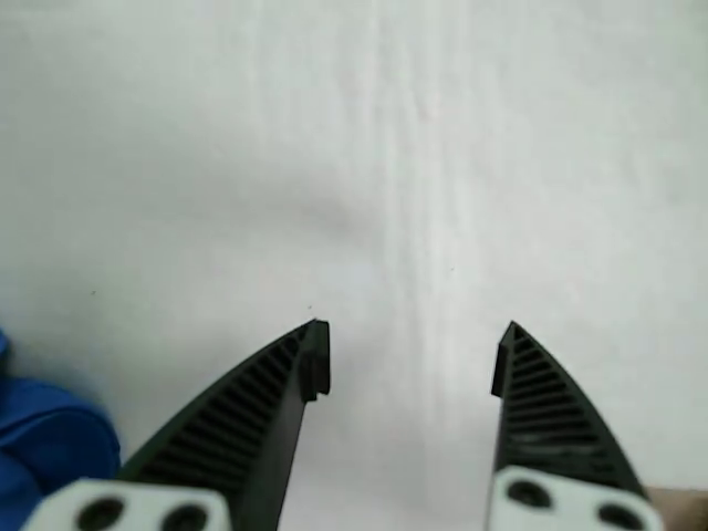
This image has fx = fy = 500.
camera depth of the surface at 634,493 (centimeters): 8
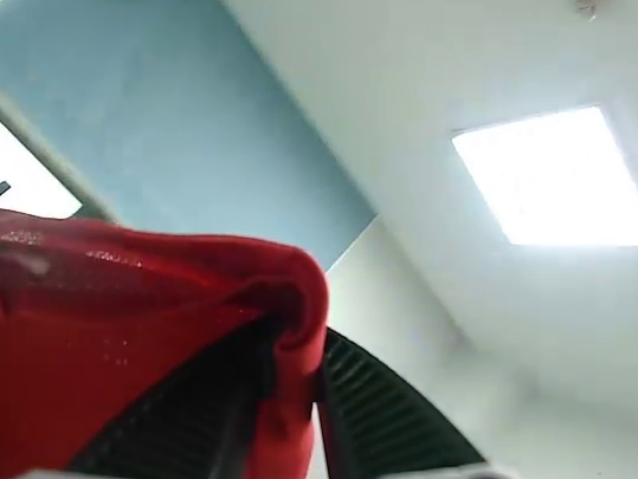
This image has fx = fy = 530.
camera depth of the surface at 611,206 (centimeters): 133
